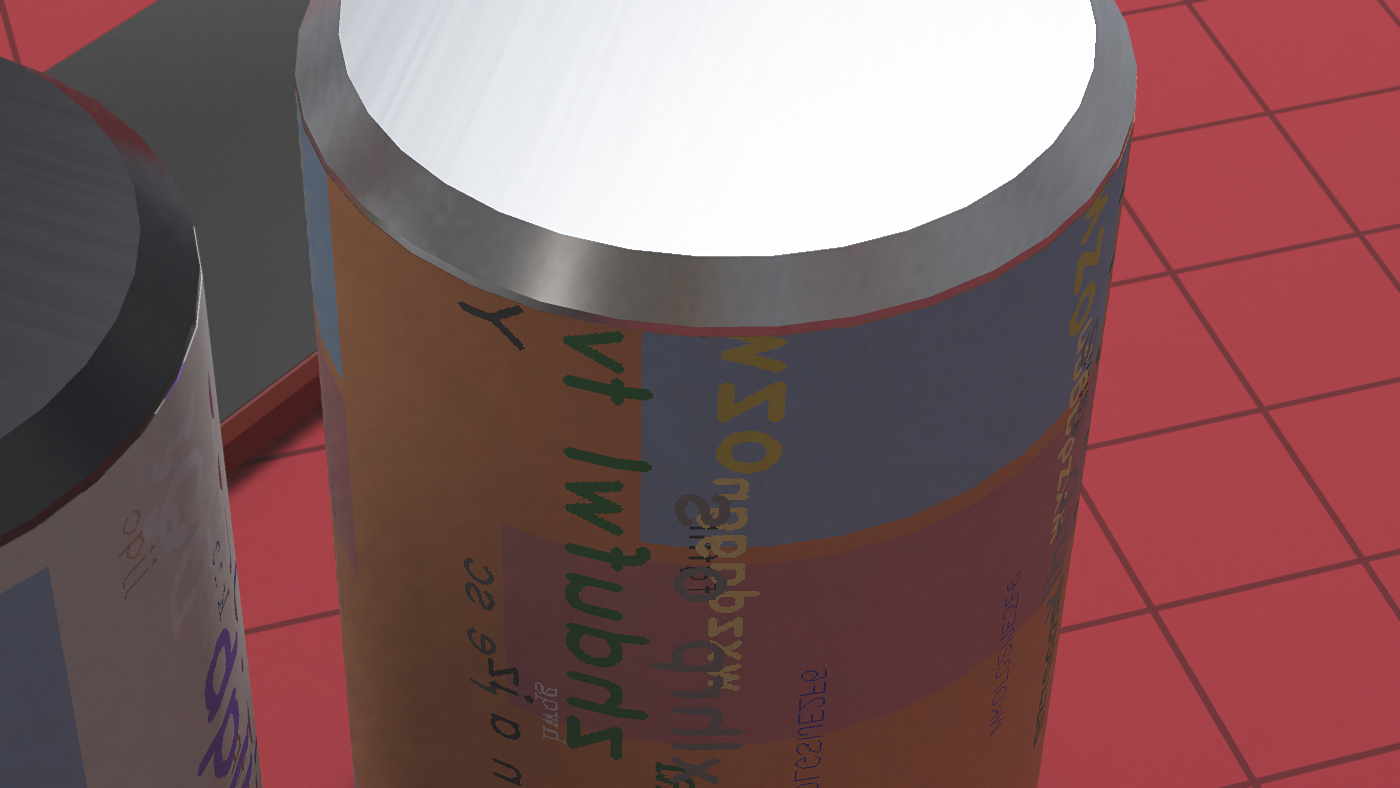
* **the point at 158,98 depth:** 16.8 in
* **closer to viewer the point at 341,683 vs the point at 459,228:** the point at 459,228
* **the point at 812,721 distance from lens:** 11.1 in
